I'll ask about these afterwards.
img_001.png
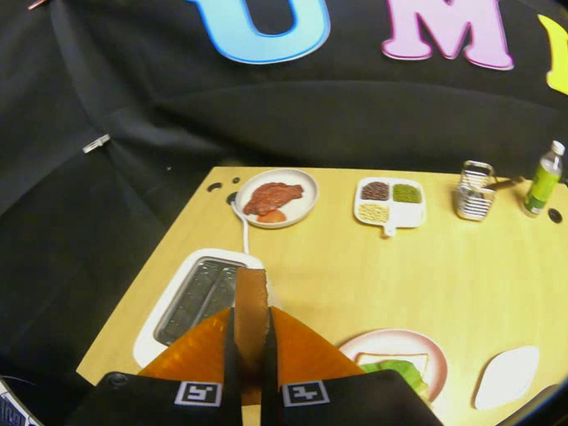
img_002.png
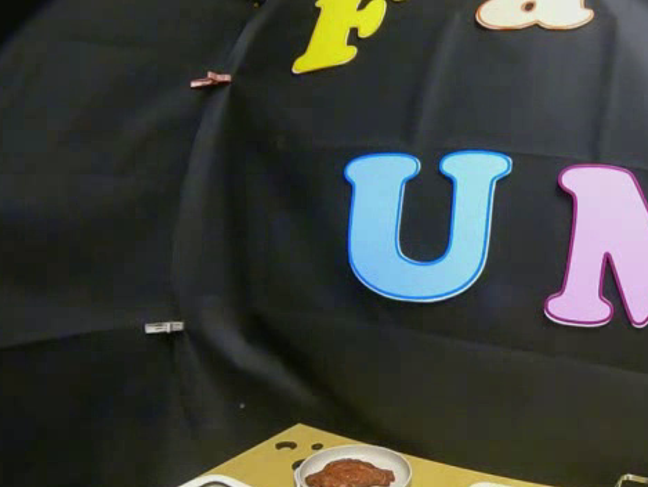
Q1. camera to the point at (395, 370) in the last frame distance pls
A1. I'd estimate 82.6 cm.

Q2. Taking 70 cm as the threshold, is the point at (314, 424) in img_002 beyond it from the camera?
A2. Yes

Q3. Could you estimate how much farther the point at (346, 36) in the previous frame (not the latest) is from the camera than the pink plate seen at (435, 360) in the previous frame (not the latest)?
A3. Depth difference is 15.1 cm.

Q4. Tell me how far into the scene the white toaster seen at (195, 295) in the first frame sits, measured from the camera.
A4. 30.5 cm.

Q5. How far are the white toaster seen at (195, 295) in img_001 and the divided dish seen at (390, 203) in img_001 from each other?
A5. Best guess: 44.5 cm.

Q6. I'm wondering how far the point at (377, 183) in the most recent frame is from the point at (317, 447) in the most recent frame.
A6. About 58.9 cm, straight-line.

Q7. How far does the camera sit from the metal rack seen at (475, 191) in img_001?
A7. The metal rack seen at (475, 191) in img_001 sits about 46.5 cm away.

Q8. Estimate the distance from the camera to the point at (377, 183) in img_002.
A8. The depth is 86.5 cm.

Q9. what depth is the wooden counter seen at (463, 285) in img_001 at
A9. 39.8 cm, roughly.

